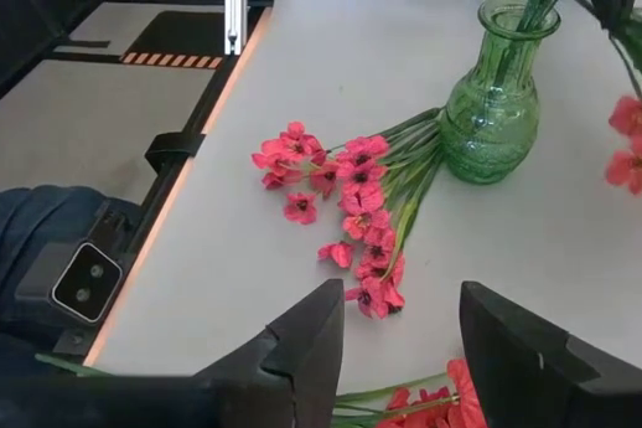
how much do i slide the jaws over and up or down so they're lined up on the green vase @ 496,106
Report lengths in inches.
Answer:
3.1 inches to the right; 1.4 inches up.
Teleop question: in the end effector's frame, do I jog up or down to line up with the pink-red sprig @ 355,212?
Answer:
Down.
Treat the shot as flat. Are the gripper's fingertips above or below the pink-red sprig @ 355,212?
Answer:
Below.
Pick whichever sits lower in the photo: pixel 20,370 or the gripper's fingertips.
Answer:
Pixel 20,370.
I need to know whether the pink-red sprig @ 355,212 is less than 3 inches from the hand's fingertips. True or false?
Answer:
False.
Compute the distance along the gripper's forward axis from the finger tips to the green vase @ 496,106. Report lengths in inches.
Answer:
7.8 inches.
